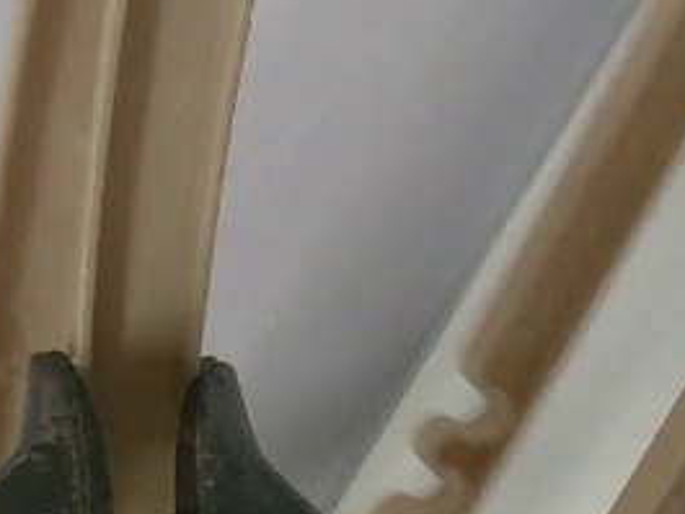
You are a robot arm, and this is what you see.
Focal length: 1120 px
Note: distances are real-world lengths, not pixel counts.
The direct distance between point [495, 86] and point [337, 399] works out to 26.8 centimetres.
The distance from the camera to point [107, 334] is 12.4 centimetres.
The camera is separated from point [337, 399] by 89.2 centimetres.
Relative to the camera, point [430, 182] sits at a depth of 84.4 centimetres.
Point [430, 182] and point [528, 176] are 7.4 centimetres apart.
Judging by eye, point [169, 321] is 12.4 centimetres from the camera.
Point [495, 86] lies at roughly 83.2 centimetres from the camera.
